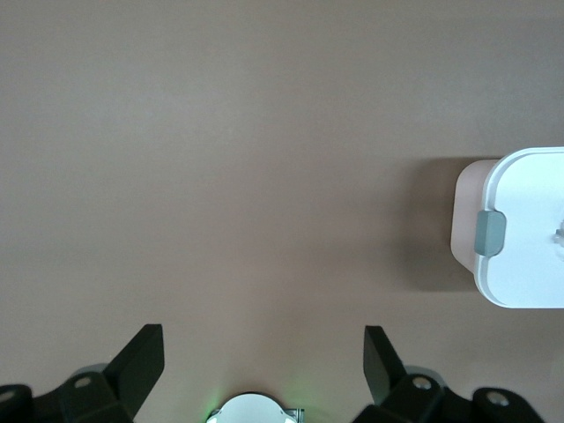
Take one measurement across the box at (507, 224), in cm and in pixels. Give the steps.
Actual span: about 22.1 cm
Edge pixels: (507, 155), (507, 307)
Span in pixels = 307 - 155 = 152 px
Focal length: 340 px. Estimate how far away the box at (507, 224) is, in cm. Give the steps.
Depth = focal length * actual span / span in pixels = 340 * 22.1 / 152 = 49.4 cm
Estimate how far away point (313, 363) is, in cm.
68.3
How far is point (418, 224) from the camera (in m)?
0.633
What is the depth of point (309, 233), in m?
0.633
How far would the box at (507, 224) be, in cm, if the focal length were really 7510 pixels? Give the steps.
Depth = focal length * actual span / span in pixels = 7510 * 22.1 / 152 = 1091.9 cm
